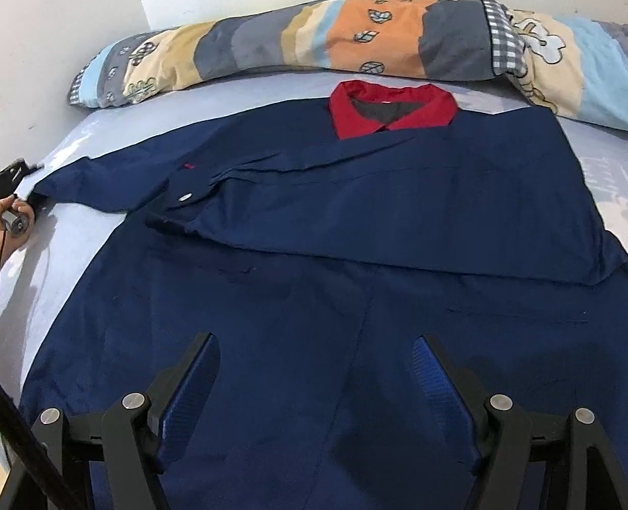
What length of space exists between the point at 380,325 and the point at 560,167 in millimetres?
277

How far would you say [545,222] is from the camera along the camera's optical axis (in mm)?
241

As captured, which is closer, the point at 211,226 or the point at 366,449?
the point at 366,449

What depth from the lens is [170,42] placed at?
0.614 m

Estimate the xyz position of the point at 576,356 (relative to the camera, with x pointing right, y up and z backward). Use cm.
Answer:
(19.0, -7.5, -16.4)

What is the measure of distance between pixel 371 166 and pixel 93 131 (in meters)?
0.807

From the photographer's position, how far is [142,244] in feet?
1.044

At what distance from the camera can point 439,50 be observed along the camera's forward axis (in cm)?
41.1

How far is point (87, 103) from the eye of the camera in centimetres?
76.3

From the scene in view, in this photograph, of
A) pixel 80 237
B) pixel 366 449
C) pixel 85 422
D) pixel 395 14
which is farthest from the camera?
pixel 395 14

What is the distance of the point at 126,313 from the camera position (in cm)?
26.4

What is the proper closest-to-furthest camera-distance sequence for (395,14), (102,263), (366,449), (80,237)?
(366,449)
(102,263)
(80,237)
(395,14)

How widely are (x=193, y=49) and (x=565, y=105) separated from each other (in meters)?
0.762

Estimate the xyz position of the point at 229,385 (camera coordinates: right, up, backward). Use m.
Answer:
(-0.060, -0.093, -0.210)

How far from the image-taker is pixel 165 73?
2.099 ft

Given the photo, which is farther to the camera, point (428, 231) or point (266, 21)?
point (266, 21)

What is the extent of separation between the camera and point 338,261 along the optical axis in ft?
0.869

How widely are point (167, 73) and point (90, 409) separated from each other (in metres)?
0.747

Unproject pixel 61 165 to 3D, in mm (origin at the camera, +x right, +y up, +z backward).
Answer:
(-643, 225, -600)

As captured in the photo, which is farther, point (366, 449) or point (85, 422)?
point (366, 449)

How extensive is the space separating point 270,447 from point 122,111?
3.008 ft

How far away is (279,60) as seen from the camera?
54.3 cm

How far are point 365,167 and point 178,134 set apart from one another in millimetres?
353
